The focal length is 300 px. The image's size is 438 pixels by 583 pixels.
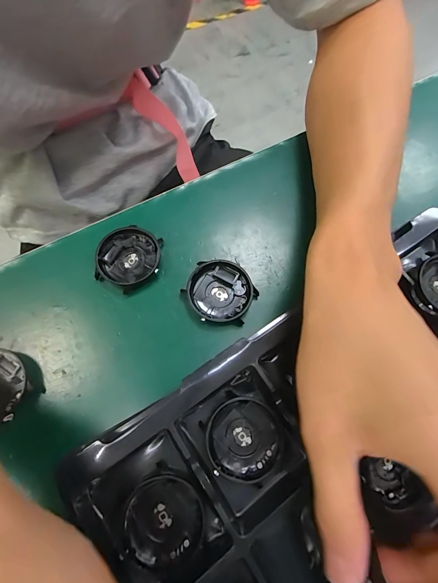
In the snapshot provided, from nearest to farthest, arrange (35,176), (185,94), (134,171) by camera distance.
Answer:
(35,176), (134,171), (185,94)

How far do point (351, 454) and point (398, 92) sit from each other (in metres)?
0.230

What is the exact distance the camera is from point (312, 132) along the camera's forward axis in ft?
0.761

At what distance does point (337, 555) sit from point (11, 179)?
49.5 cm

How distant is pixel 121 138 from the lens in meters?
0.400

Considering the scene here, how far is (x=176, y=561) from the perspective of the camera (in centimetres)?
15.4

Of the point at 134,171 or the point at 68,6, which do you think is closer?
the point at 68,6

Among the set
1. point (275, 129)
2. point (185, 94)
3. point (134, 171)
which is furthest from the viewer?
point (275, 129)

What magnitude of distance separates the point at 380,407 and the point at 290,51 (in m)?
1.940

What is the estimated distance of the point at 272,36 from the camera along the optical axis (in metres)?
1.578

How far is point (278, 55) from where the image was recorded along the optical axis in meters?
1.570

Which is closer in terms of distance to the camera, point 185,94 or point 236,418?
point 236,418

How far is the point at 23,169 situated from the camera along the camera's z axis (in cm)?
38.5

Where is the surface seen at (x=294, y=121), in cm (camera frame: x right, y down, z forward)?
(40.7, -92.0, 159.7)

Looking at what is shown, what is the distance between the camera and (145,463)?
16.9 centimetres

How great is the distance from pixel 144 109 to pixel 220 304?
347mm

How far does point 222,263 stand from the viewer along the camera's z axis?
21.1 centimetres

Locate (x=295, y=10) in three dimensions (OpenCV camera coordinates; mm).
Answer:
(63, -231, 242)

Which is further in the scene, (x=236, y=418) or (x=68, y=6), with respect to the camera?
(x=68, y=6)

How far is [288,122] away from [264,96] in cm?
20.4

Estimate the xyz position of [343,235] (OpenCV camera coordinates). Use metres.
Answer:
(0.063, -0.028, 0.148)

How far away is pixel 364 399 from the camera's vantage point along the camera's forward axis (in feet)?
0.392

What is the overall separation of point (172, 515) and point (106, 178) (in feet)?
1.290
